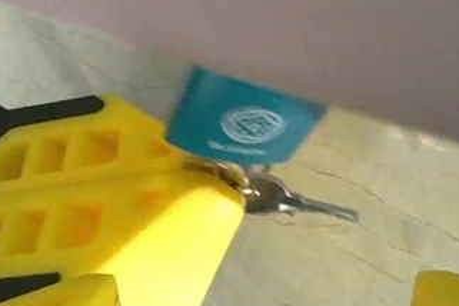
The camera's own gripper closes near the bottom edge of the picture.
up-down alignment to the small dark teal padlock near (230, 120), tool frame (meters; positive means down): -0.027
the thin metal key near (272, 196) distance (gripper tips) (meters): 0.032
the small dark teal padlock near (230, 120) offset left or right of the gripper (meters; positive means right): -0.006
the small dark teal padlock near (230, 120) depth (meters): 0.094
